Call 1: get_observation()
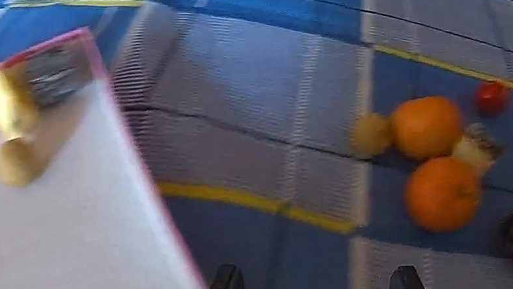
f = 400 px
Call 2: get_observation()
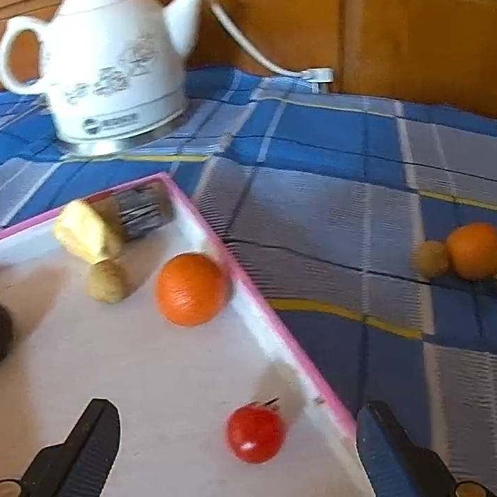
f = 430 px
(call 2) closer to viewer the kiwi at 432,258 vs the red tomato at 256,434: The red tomato
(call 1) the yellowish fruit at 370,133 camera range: 9 inches
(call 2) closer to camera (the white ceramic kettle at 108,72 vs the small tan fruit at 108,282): The small tan fruit
